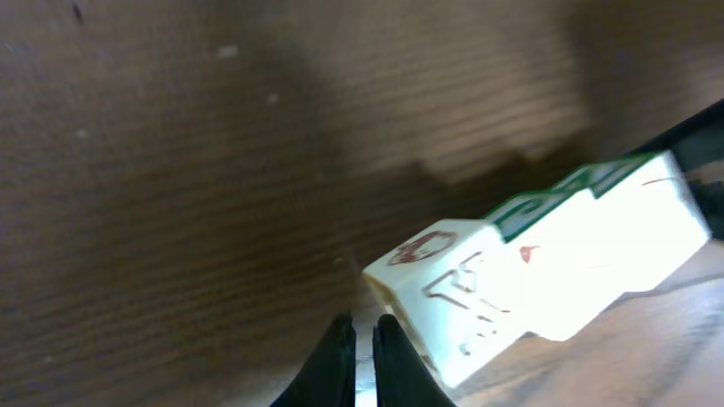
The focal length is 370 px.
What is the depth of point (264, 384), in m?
0.105
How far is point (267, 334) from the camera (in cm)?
10.6
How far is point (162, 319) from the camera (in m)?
0.099
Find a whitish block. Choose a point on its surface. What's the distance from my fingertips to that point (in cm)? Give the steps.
Where the fingertips would meet: at (361, 334), depth ≈ 9.5 cm
Whitish block: at (444, 280), depth ≈ 8.6 cm
Ahead = object depth - fingertip depth = 8.6 - 9.5 = -0.9 cm
Right of the fingertips ≈ 1.9 cm
Down from the fingertips ≈ -1.6 cm
Distance = √(ahead² + right² + down²) = √((-0.9)² + 1.9² + (-1.6)²) = 2.6 cm
